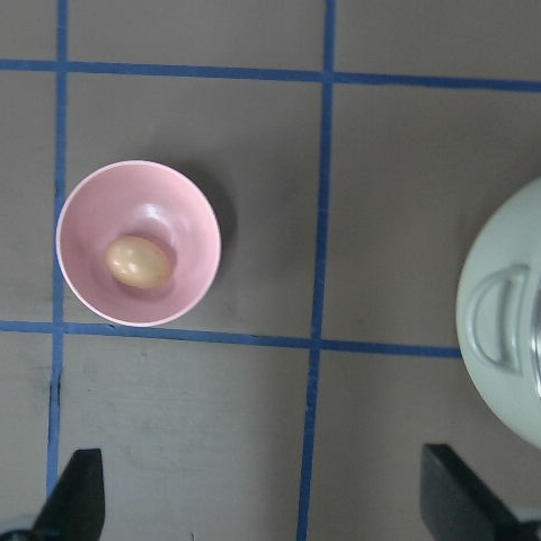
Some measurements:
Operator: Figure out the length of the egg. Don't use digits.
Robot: Sixty-three millimetres
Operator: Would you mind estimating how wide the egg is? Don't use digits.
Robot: Forty-three millimetres
